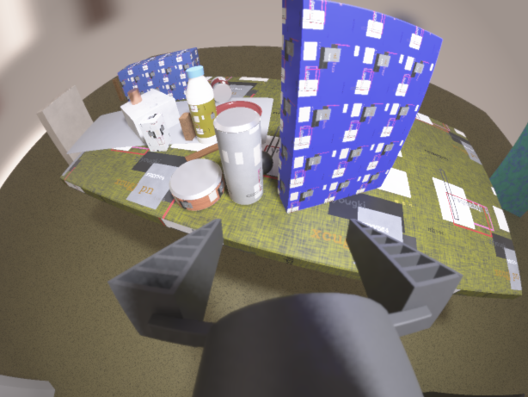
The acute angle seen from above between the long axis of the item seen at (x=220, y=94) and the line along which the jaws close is 73 deg.
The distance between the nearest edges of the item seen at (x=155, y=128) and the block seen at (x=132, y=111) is 1.2 inches.
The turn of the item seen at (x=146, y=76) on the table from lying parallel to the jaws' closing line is 3 deg.
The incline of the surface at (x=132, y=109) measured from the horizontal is 0 deg.
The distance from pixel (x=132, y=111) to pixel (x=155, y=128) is 5.3 inches.
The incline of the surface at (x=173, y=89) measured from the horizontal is 90 deg.
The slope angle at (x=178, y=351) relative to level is 0 deg.
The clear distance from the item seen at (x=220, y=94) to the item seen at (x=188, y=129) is 5.7 inches.
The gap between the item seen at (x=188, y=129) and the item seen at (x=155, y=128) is 1.3 inches.
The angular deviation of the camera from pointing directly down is 38 deg.
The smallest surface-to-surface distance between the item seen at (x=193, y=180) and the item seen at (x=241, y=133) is 0.3 inches.
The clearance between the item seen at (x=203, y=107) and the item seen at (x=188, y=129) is 0.3 inches.
